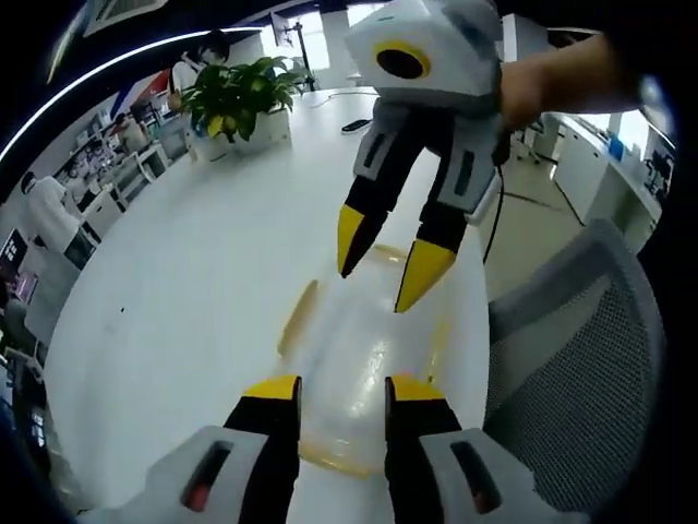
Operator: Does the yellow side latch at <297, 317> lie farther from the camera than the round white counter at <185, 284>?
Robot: No
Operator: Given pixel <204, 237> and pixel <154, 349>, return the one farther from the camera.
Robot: Pixel <204, 237>
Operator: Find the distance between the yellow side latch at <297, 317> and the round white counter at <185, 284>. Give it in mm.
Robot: 213 mm
